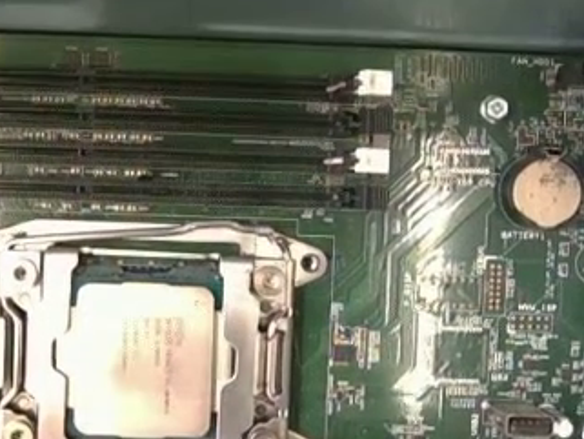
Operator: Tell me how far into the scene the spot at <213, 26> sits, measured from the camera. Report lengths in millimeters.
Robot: approximately 200 millimeters
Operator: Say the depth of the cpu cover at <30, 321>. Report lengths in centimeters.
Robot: approximately 19 centimeters
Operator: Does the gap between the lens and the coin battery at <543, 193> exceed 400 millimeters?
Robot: no
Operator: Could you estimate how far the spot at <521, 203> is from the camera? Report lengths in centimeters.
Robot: approximately 22 centimeters
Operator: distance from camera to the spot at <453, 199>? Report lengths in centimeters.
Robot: approximately 22 centimeters
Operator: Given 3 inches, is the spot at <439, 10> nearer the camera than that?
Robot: no
